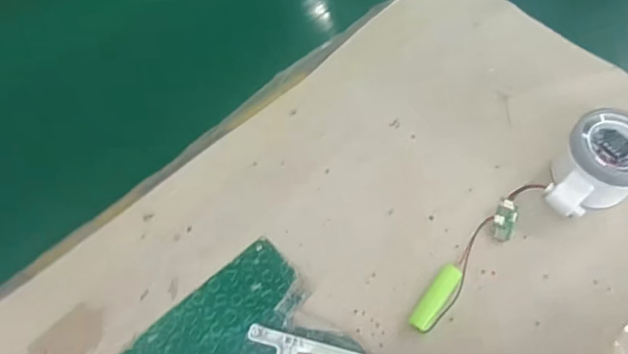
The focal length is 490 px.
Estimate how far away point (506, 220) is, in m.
0.351
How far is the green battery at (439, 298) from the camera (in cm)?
32.4
